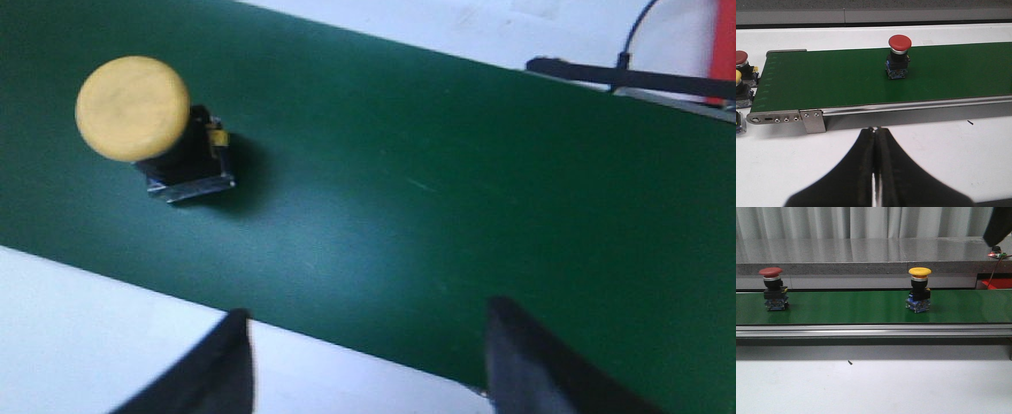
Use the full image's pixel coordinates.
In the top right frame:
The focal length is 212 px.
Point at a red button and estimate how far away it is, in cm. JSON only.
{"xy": [899, 43], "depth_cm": 35.4}
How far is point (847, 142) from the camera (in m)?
0.391
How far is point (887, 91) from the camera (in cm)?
37.8
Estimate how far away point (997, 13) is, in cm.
66.3
